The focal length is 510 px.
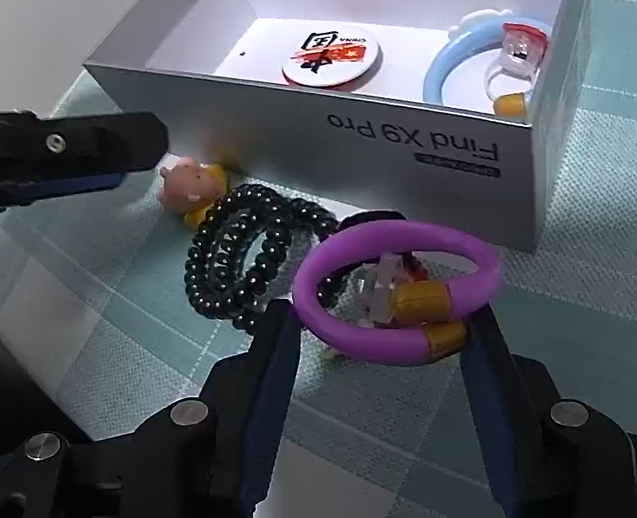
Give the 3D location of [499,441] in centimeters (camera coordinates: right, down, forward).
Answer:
(2.9, 3.1, 7.6)

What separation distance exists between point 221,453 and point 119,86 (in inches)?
6.51

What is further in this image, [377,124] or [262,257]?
[262,257]

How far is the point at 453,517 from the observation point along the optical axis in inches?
4.93

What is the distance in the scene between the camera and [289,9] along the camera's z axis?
23.8 centimetres

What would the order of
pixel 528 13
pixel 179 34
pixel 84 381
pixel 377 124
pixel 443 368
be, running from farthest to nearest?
pixel 179 34 → pixel 84 381 → pixel 528 13 → pixel 443 368 → pixel 377 124

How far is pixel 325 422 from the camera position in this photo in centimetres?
15.2

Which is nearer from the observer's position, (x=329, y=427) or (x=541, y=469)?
(x=541, y=469)

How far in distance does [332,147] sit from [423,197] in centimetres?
3.1

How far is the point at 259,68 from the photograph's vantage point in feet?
0.77

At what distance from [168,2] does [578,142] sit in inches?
7.43

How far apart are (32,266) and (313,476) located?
184 millimetres

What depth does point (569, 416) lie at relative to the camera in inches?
2.84

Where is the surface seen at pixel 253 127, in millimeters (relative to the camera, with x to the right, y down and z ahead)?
(-22, -42, 161)

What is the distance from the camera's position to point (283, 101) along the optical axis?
0.14 meters

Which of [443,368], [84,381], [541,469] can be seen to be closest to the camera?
[541,469]

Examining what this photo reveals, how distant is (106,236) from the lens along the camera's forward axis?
22.4 centimetres

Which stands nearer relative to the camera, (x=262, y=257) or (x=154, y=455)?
(x=154, y=455)

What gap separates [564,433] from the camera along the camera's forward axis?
7.0 centimetres

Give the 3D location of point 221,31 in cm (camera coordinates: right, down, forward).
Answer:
(-5.3, -11.6, 24.2)

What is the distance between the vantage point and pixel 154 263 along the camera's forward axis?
0.21 m

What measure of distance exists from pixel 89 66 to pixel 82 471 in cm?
17.1

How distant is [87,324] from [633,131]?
23.1cm
